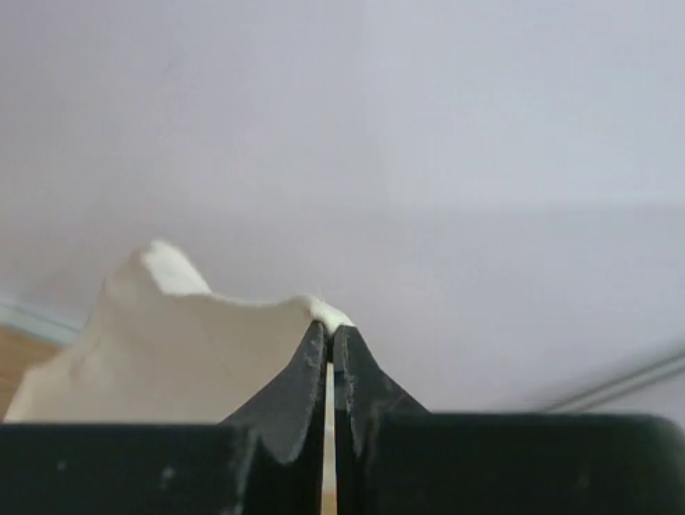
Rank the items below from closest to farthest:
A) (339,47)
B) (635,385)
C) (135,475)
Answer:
(135,475) → (339,47) → (635,385)

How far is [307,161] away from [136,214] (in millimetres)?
177

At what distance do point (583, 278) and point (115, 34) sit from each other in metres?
0.561

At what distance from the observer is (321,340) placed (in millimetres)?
130

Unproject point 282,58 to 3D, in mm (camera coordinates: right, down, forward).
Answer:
(-46, -152, 421)

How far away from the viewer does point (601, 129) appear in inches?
19.29

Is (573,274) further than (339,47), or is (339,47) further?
(573,274)

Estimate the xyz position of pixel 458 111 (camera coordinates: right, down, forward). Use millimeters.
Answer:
(99, -124, 467)

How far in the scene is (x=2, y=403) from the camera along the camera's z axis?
575 millimetres

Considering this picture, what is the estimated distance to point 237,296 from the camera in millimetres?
639

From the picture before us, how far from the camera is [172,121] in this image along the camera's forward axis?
457 millimetres

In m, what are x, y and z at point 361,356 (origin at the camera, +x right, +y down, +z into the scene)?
(0.004, 0.022, 0.119)

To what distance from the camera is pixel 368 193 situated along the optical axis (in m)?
0.535

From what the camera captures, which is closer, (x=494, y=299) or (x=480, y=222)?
(x=480, y=222)

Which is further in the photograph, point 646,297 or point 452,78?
point 646,297

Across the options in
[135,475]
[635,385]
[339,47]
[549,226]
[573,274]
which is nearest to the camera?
[135,475]

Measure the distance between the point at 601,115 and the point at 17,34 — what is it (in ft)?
1.542

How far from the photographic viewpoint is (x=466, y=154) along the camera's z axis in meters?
0.504

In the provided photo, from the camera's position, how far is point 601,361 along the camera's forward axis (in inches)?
32.15

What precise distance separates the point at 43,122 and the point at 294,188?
0.715ft

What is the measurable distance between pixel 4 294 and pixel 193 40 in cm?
39.1

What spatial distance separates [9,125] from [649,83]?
53.3cm

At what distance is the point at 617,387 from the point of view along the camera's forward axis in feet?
2.791
